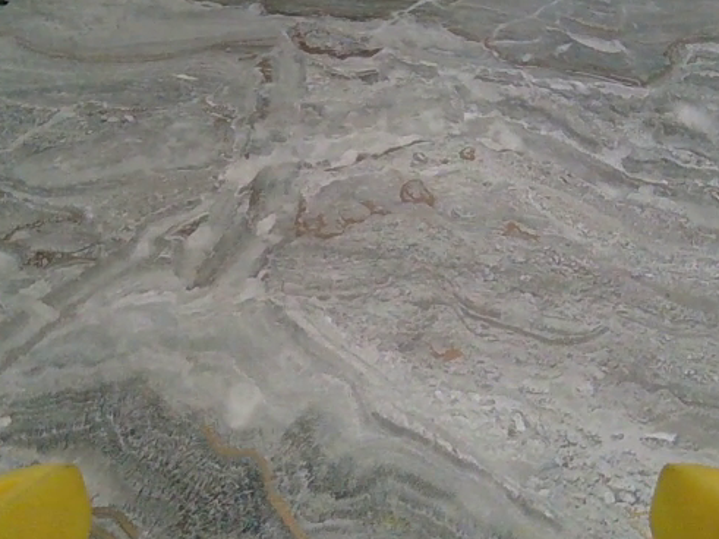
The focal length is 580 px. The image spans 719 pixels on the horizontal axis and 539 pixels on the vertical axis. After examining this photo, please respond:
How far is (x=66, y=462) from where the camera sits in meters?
0.163

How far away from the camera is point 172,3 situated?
0.338 meters

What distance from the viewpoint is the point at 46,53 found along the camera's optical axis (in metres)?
0.304

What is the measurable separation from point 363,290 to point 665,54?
0.221 m

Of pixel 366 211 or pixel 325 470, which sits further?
pixel 366 211

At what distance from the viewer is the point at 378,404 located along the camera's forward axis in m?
0.174

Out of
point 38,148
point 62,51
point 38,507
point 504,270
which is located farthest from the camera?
point 62,51

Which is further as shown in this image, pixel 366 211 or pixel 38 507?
pixel 366 211

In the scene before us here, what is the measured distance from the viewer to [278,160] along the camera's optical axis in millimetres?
246

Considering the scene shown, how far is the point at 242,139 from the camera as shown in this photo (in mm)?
255

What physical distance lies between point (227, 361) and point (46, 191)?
0.388ft

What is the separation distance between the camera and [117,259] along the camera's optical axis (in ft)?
0.693

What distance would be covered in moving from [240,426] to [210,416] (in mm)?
10

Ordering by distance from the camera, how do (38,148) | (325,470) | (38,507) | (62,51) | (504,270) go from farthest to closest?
1. (62,51)
2. (38,148)
3. (504,270)
4. (325,470)
5. (38,507)

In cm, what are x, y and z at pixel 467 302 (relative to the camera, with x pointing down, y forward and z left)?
(1.1, 19.8, -3.7)

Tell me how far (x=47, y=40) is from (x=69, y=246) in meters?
0.163

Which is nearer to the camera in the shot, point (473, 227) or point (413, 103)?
point (473, 227)

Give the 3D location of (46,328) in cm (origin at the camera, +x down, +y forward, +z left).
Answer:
(2.0, 19.2, 10.6)

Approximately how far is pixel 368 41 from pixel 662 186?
16.6cm

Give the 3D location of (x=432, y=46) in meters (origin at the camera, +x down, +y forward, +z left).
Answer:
(-0.118, 0.305, -0.039)

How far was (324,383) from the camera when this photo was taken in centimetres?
17.9

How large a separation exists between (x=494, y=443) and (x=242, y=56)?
23.2 cm

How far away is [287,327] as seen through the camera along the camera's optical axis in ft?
0.630
